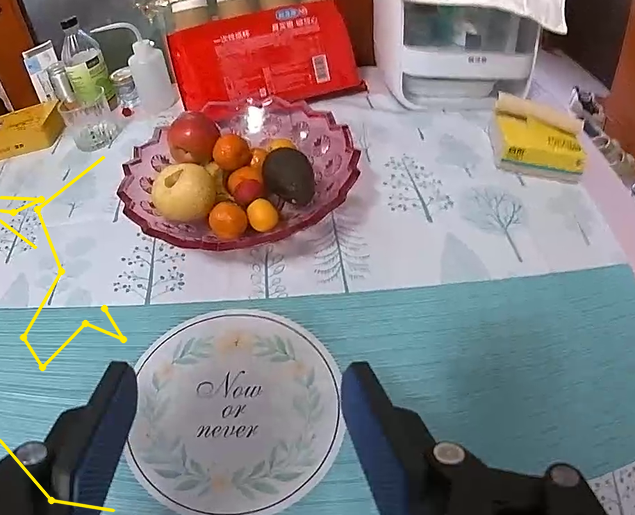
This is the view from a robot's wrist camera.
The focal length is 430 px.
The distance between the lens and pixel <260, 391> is 36.2 centimetres.
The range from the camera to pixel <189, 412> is 34.7 centimetres.
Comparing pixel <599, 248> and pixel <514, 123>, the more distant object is pixel <514, 123>.
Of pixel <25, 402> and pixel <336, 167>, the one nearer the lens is pixel <25, 402>.
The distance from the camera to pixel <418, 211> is 50.2 centimetres.
